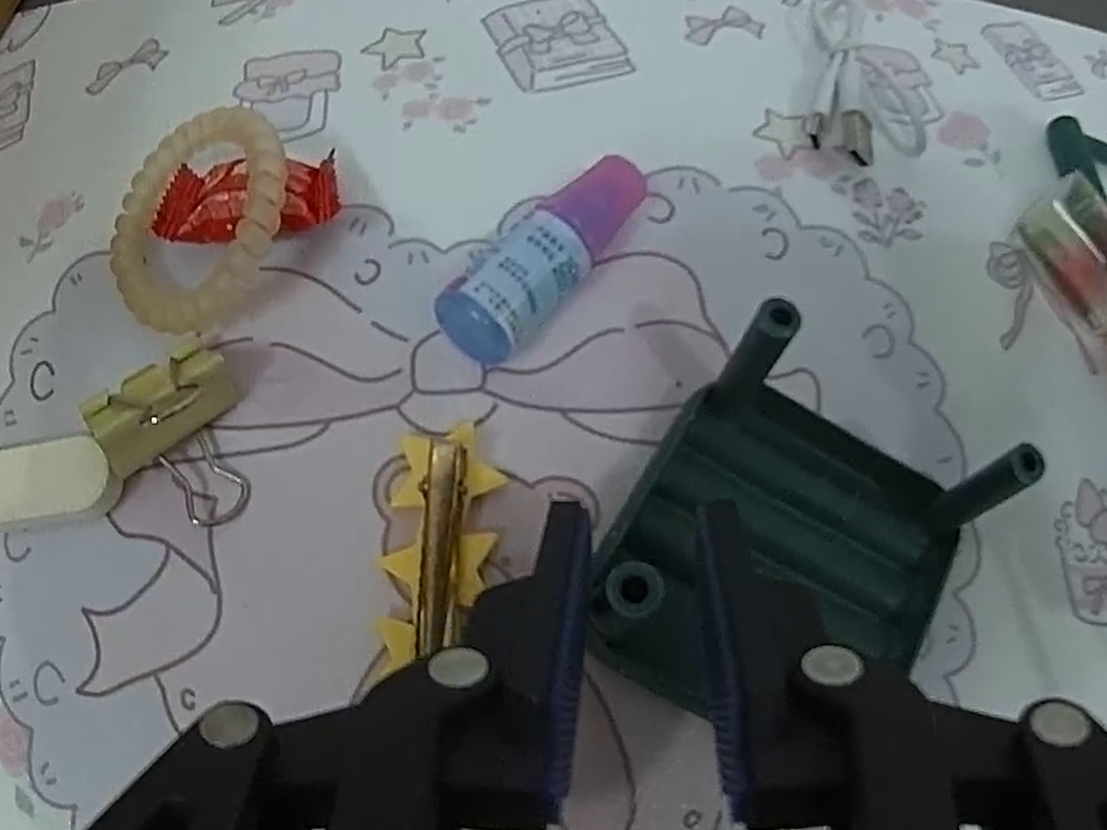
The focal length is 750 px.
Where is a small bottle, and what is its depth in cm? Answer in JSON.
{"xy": [505, 295], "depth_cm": 14.6}
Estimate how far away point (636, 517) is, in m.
0.136
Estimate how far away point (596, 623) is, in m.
0.127
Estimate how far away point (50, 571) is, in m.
0.117
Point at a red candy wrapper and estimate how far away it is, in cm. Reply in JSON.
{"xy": [199, 206], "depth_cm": 14.7}
